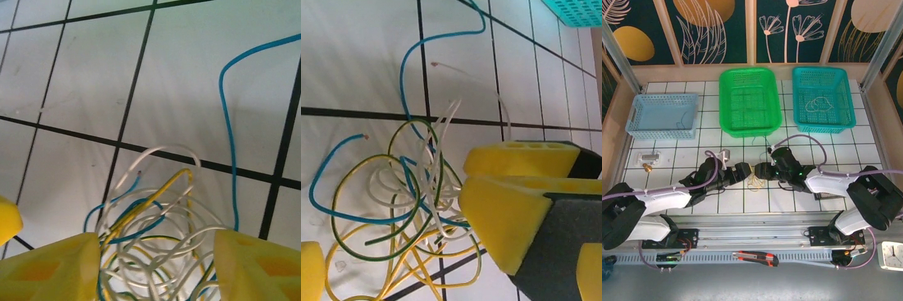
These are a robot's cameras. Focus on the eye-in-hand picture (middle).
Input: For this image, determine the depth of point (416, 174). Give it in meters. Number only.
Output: 0.196
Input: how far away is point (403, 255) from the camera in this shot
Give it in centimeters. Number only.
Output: 18.0
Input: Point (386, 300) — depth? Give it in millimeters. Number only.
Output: 173
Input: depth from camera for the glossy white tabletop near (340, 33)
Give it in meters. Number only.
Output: 0.165
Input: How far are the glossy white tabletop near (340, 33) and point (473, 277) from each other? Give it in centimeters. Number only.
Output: 18.5
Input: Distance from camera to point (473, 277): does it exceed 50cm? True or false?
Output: false
